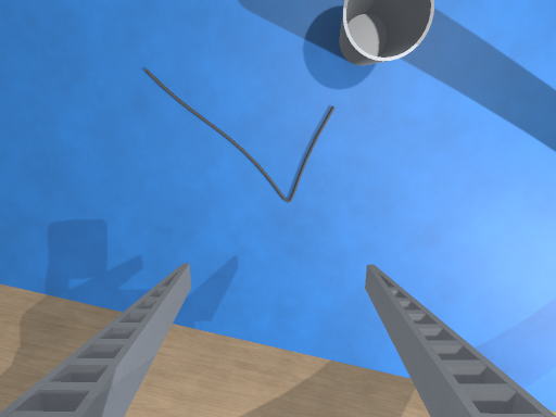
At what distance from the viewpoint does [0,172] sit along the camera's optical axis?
15.59 inches

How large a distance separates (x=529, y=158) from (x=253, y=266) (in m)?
0.379

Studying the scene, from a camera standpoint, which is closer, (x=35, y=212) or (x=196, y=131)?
(x=196, y=131)

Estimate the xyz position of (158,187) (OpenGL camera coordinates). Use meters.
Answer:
(-0.157, 0.028, -0.397)

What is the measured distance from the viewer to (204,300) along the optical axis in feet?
1.438

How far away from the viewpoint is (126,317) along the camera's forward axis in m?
0.109

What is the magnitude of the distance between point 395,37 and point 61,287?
0.541m

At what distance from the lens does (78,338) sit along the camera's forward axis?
60.9 centimetres

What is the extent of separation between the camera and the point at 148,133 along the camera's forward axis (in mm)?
379

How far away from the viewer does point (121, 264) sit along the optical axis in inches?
16.79

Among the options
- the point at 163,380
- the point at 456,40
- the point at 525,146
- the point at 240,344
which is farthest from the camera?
the point at 240,344

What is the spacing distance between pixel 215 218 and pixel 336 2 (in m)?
0.293

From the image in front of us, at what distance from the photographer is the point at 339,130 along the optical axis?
373 mm

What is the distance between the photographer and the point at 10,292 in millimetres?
680

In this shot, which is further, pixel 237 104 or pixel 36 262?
pixel 36 262

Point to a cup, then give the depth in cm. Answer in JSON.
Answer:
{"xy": [383, 28], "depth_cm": 34.0}

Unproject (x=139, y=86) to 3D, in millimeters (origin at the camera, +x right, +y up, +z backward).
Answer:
(-167, 147, -365)

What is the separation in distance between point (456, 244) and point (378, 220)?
0.113 m
